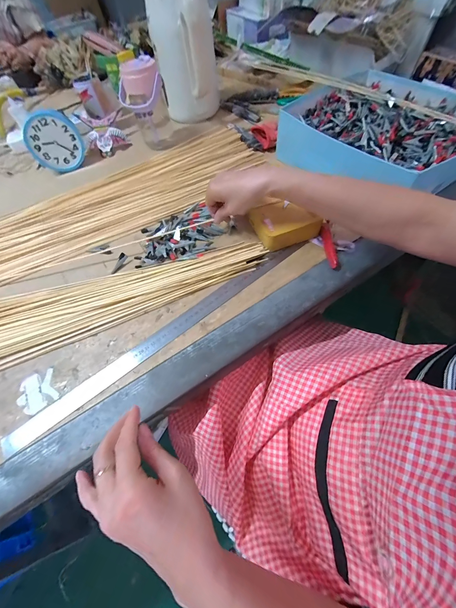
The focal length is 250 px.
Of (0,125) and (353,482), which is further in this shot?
(0,125)

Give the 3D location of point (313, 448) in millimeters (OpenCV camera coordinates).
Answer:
(113, 192, 325)

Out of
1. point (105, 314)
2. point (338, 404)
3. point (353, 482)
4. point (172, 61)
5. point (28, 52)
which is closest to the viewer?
point (353, 482)

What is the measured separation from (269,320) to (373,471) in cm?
20.9

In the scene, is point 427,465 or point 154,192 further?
point 154,192

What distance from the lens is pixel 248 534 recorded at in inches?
14.26

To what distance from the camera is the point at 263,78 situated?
0.754 meters

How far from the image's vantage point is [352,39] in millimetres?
624

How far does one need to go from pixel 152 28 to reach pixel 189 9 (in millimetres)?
118

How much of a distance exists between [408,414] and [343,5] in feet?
3.170

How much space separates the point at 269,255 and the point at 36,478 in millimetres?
441

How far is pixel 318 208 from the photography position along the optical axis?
34.6 cm

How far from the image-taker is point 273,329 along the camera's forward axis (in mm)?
369

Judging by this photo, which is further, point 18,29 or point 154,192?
point 18,29

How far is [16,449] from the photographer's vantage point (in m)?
0.312

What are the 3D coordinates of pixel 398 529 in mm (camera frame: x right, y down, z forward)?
(137, 181, 197)

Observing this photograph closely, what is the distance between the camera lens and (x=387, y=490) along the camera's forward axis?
0.718ft

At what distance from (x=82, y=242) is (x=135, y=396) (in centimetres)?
32.4

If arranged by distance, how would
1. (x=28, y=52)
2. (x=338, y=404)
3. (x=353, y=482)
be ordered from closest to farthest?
(x=353, y=482) → (x=338, y=404) → (x=28, y=52)

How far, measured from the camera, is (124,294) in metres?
0.414

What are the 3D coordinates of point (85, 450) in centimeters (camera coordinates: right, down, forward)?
(-17.6, 18.0, 30.2)

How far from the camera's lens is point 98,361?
0.363 metres

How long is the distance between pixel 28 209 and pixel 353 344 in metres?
0.692
